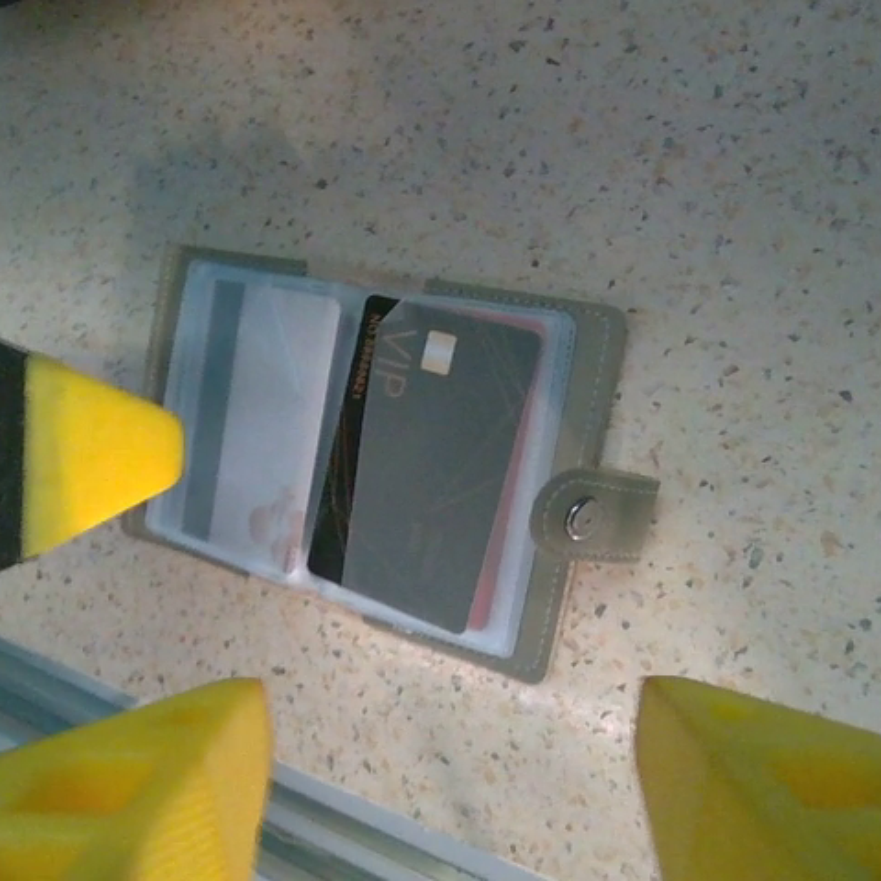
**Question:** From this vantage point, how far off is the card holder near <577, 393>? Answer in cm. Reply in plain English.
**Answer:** The camera is 18.6 cm from the card holder near <577, 393>.

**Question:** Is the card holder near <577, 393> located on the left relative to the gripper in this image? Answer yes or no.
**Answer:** no

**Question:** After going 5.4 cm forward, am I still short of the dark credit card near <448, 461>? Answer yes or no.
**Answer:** yes

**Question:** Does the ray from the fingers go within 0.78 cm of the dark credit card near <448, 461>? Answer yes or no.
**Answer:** no

